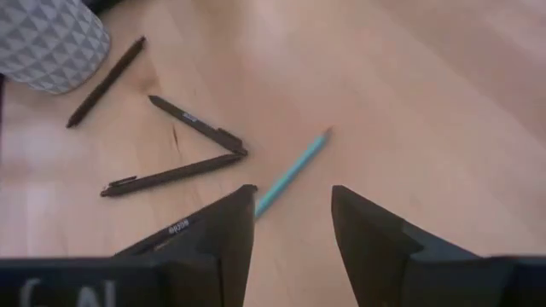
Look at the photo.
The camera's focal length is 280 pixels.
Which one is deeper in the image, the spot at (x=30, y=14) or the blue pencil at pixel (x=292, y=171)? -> spot at (x=30, y=14)
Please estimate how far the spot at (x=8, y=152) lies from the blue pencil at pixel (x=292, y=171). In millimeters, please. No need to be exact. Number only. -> 364
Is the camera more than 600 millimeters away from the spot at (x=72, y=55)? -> no
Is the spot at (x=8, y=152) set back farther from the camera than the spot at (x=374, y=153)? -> yes
